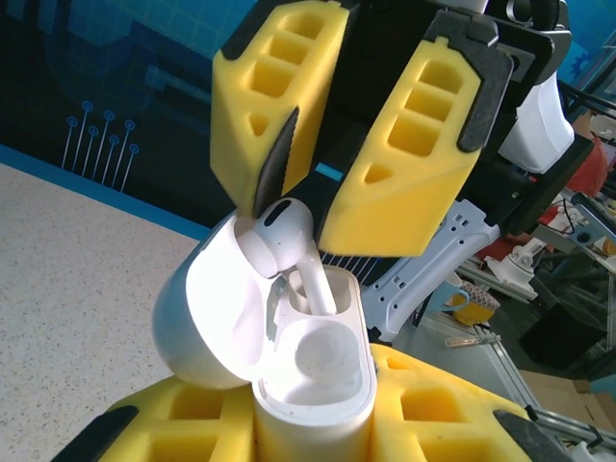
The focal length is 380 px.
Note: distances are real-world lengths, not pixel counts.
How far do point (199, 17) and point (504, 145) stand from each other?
0.495 m

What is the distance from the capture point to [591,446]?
728 mm

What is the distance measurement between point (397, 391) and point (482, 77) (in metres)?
0.080

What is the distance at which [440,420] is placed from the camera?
67mm

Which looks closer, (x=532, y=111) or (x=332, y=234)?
(x=332, y=234)

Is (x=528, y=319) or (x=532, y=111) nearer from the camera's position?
(x=532, y=111)

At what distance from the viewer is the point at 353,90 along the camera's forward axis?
5.59 inches

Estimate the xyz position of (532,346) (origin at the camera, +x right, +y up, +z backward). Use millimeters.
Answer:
(1723, -893, -2844)

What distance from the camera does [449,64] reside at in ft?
0.323

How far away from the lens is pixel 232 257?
7.6 centimetres

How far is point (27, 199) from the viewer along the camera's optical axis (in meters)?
0.579

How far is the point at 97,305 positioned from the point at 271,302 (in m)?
0.492

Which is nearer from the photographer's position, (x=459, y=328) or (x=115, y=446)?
(x=115, y=446)

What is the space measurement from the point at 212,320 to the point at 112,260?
1.893 ft

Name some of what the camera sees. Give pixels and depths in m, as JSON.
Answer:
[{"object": "open case", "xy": [313, 404], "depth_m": 0.062}, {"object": "earbud", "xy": [279, 231], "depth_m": 0.083}]

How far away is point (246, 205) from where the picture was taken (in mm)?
86

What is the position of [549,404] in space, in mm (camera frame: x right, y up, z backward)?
(850, -615, -1307)

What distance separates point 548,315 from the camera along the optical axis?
9.417 ft
